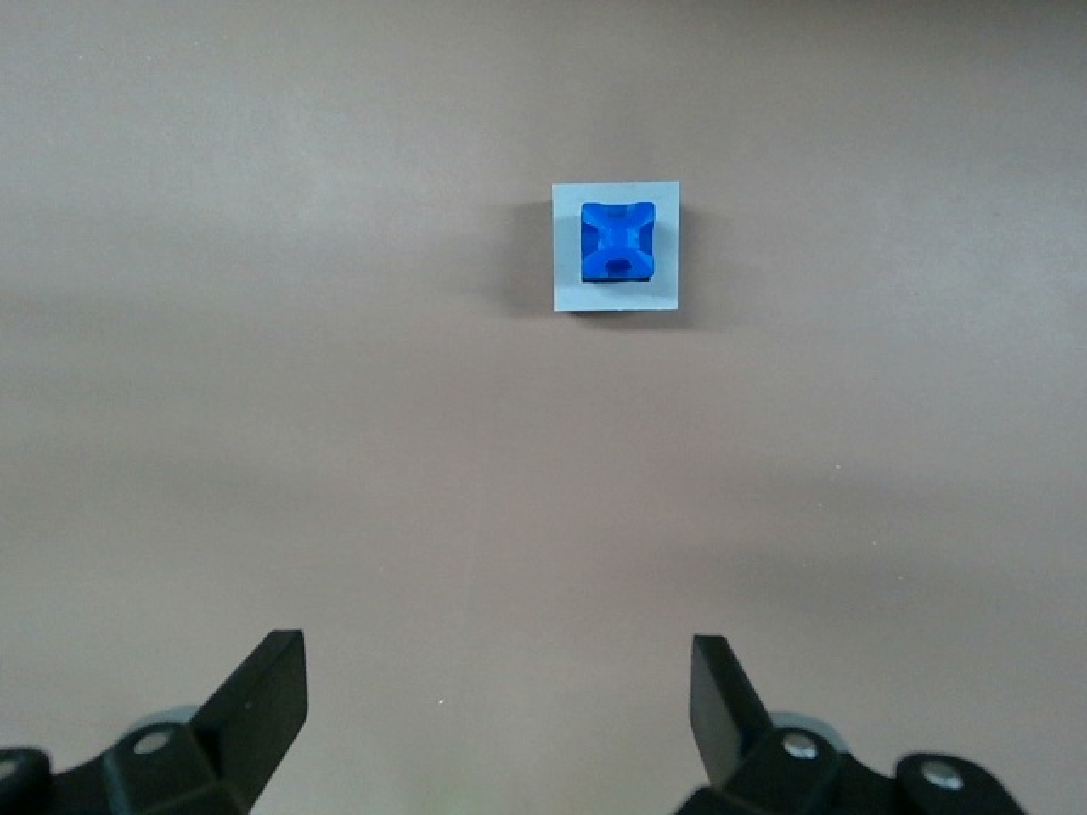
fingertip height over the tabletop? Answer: 0.420 m
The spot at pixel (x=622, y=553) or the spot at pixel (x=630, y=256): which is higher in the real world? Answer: the spot at pixel (x=630, y=256)
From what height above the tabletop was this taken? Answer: 0.563 m
